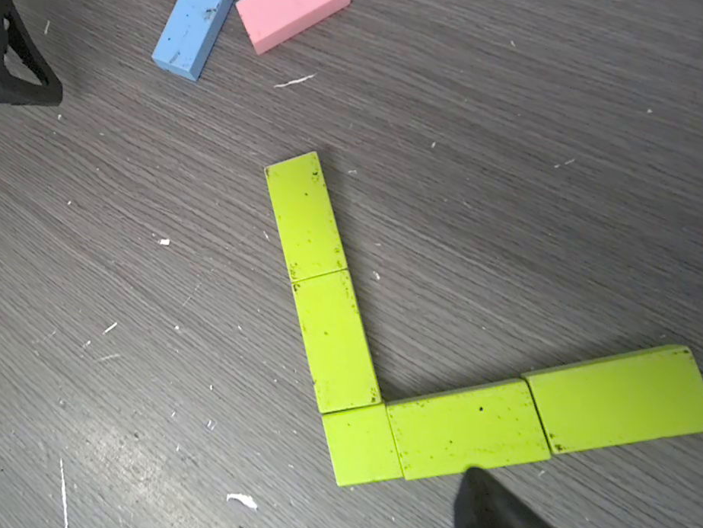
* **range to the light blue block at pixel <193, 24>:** 286 mm
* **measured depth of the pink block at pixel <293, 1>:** 281 mm
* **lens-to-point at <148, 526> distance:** 274 mm
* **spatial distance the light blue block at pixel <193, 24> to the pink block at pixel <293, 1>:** 62 mm
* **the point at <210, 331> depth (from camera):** 282 mm
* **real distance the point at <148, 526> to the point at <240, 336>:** 107 mm
